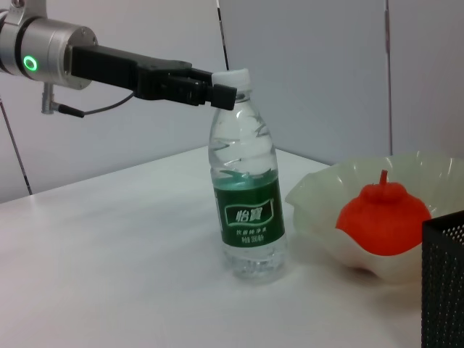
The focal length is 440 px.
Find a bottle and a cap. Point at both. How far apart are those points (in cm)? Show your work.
Bottle: pixel (242, 150), depth ≈ 36.6 cm
Cap: pixel (237, 79), depth ≈ 35.7 cm
Gap in the image plane ≈ 5.7 cm
Depth gap = 36.6 - 35.7 = 0.9 cm
Total distance = √(gap in the image plane² + depth gap²) = √(5.7² + 0.9²) = 5.8 cm
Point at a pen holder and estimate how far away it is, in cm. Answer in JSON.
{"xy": [444, 232], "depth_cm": 24.5}
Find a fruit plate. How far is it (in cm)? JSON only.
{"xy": [432, 177], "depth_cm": 48.0}
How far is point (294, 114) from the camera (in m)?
0.723
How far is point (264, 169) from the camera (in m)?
0.371
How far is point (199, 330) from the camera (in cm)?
35.5
